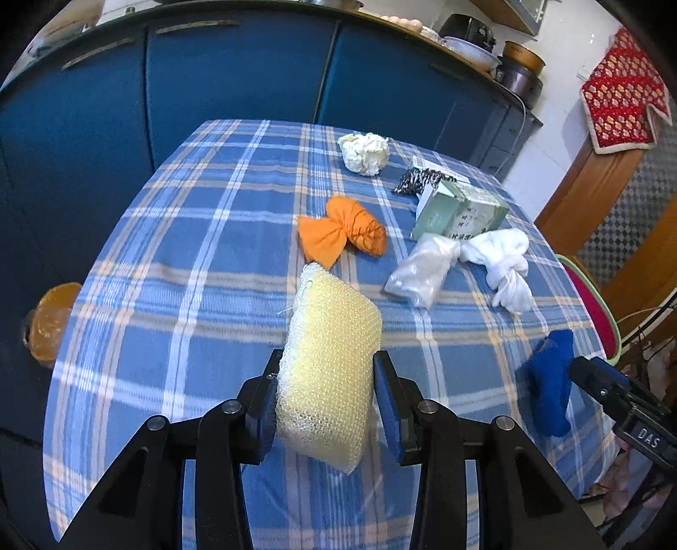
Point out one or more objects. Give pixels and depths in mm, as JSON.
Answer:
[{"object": "checked worktop", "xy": [169, 262], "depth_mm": 157}, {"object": "yellow sponge", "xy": [332, 363], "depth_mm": 98}]

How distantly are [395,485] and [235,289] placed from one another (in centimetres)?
14.7

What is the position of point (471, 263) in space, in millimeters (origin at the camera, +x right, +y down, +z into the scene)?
(131, -24, 223)

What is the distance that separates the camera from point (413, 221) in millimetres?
241

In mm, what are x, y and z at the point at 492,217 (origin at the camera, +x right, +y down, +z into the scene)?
(153, -68, 210)

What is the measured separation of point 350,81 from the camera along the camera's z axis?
18.05 inches

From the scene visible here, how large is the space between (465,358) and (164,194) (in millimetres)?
291

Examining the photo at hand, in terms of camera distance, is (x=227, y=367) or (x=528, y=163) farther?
(x=528, y=163)

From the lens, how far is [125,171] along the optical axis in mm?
369

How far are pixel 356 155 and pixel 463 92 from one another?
717 millimetres

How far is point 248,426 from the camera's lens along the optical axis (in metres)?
0.069

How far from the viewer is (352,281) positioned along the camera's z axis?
17.9 cm

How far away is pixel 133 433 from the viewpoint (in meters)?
0.089

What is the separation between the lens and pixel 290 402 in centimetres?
8.5

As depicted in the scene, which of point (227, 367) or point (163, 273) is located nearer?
point (227, 367)

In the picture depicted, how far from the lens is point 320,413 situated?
8.5cm

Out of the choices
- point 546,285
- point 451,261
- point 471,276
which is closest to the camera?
point 451,261

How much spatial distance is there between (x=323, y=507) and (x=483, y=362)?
14.0cm
